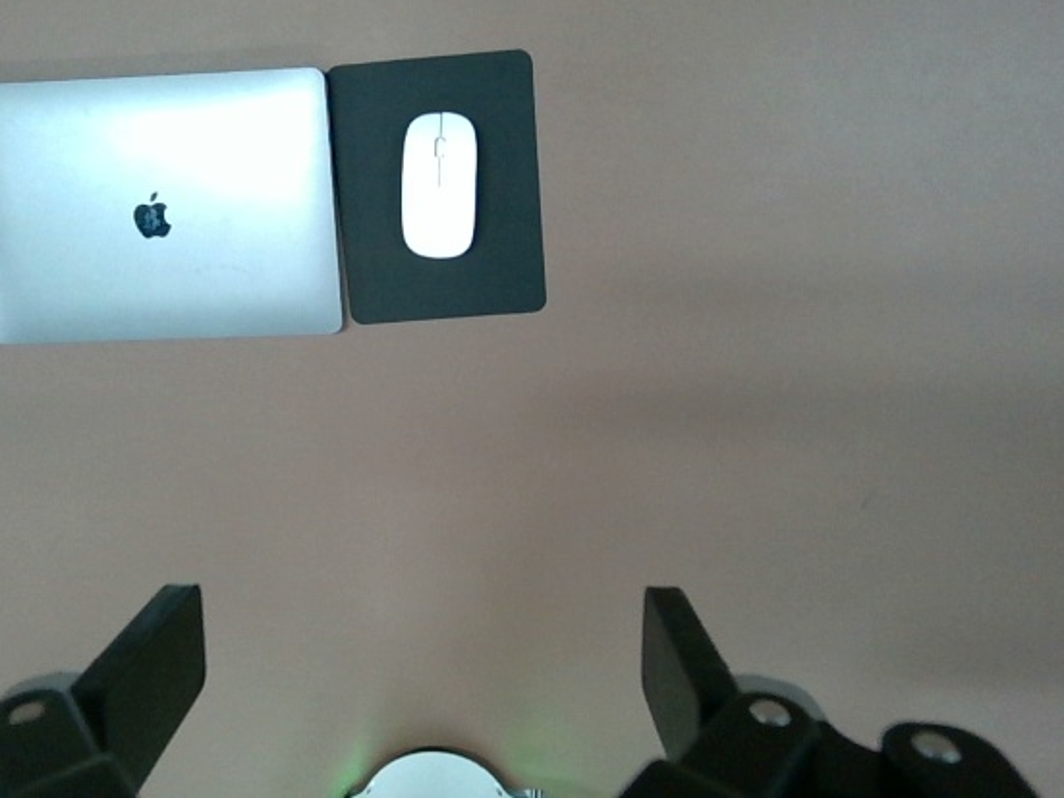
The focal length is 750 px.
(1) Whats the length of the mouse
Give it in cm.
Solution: 11.3 centimetres.
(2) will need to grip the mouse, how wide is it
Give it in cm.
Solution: 5.8 centimetres.
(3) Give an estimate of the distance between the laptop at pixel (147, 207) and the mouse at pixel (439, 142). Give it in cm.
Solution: 24.4 centimetres.
